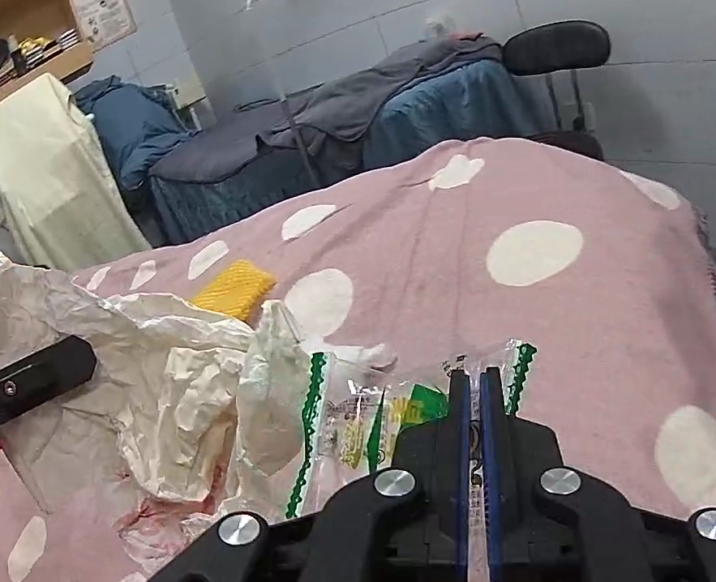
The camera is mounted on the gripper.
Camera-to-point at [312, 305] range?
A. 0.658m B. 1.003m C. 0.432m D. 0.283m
C.
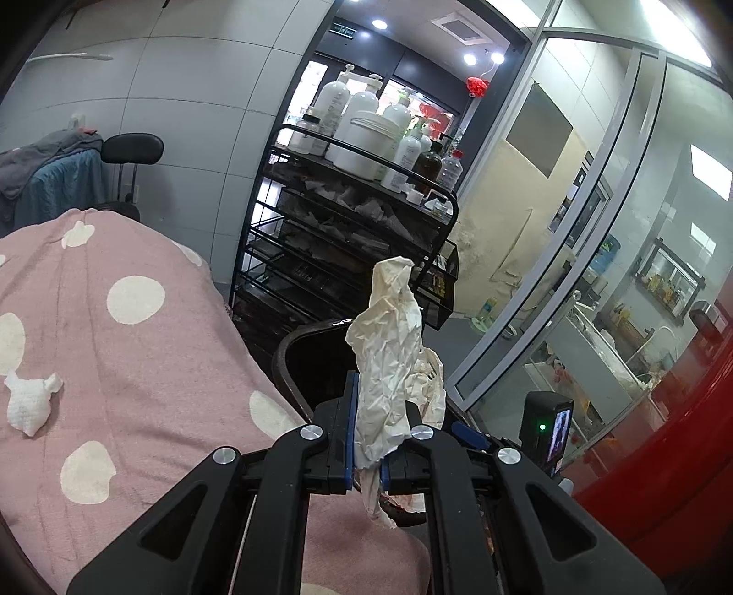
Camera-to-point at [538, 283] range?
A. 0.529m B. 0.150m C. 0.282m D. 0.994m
D.
